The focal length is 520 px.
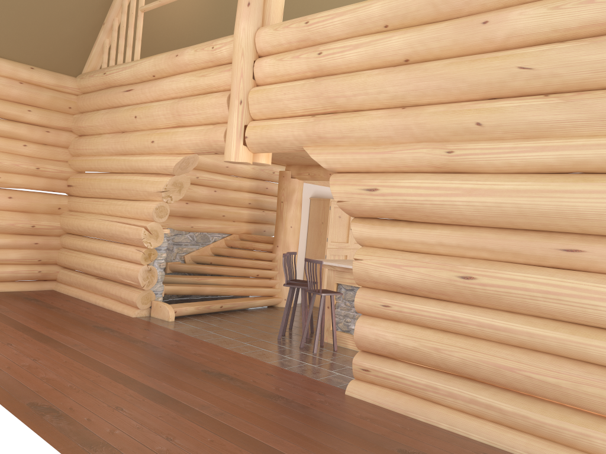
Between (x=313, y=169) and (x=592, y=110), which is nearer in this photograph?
(x=592, y=110)

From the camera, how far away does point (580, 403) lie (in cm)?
432

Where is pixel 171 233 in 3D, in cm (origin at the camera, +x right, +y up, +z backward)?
(-268, -13, -1068)

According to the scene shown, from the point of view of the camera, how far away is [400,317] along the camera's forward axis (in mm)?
5472

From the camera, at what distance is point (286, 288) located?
11222 millimetres

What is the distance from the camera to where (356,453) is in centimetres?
427

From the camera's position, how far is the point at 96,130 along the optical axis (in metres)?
10.2

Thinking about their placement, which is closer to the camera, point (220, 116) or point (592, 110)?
point (592, 110)

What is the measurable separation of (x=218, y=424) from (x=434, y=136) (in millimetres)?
3466

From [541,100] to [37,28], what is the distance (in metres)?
9.05

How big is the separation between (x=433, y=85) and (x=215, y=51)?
3.78 metres

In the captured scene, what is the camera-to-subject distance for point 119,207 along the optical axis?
950 centimetres

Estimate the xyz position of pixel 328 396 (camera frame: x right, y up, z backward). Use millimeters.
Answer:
(275, -1819, -5612)

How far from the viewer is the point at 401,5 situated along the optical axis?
569cm

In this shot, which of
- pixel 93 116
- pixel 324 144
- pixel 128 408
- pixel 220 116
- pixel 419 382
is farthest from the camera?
pixel 93 116

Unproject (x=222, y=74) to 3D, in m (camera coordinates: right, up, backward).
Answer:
(-1.18, 2.24, -7.69)

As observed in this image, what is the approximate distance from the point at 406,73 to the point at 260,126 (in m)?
2.25

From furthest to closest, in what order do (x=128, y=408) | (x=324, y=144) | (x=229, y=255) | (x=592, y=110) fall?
(x=229, y=255), (x=324, y=144), (x=128, y=408), (x=592, y=110)

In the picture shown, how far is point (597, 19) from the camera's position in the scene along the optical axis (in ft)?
14.6

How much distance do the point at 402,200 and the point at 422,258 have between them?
25.0 inches

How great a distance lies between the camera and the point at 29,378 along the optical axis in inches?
212

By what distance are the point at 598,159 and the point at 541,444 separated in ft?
8.05

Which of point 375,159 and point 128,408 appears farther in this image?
point 375,159
